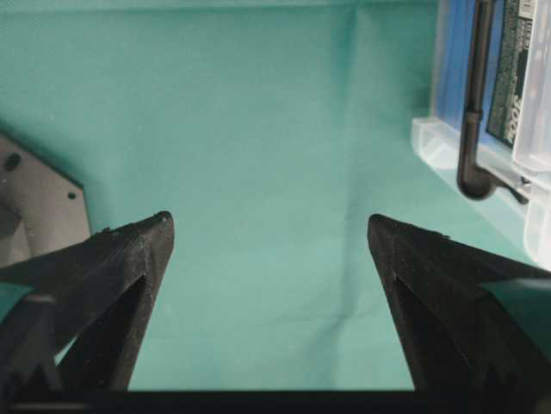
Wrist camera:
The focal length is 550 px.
1. What depth does the camera see point (213, 108) at, in m? No need to be exact.
I'd say 0.37 m.
2. depth from camera for point (362, 40)
(in m) No need to be exact.
Depth: 0.37 m.
3. Say the depth of point (293, 281). (in m) No need to be exact.
Somewhere near 0.44 m.
4. Tell me the distance from the camera to point (146, 282). (in m) No need to be exact.
I'd estimate 0.14 m.
